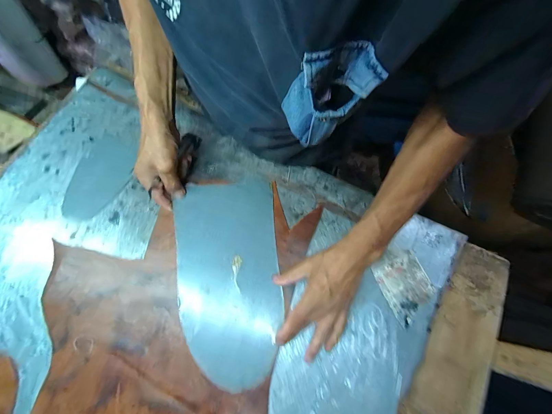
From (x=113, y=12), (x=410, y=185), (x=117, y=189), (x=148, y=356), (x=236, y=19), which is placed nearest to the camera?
(x=236, y=19)

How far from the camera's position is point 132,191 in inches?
16.73

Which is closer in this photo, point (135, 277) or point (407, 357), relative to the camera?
point (407, 357)

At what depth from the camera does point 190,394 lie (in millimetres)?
318

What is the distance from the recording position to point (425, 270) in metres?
0.364

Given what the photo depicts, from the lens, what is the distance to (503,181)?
1.089m

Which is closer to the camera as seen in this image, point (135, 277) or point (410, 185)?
point (410, 185)

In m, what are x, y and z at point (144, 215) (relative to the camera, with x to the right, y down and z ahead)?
(-0.225, 0.015, 0.409)

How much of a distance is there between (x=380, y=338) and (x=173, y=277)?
31.8 centimetres

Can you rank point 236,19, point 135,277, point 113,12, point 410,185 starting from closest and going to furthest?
point 236,19 < point 410,185 < point 135,277 < point 113,12

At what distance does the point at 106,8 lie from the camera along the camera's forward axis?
4.293 ft

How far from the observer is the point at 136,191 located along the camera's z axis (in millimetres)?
425

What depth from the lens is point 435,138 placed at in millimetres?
288

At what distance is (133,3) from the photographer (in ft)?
1.028

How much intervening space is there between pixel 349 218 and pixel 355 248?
96 mm

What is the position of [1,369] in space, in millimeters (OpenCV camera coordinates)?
(-390, 232, 341)

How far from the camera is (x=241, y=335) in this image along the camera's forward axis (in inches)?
13.45

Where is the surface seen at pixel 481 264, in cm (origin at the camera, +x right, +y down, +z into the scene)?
(32.1, 8.9, 37.3)

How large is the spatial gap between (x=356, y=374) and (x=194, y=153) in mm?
430

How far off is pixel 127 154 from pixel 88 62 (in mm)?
1664

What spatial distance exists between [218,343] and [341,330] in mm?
171

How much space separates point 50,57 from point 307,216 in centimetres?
218.3
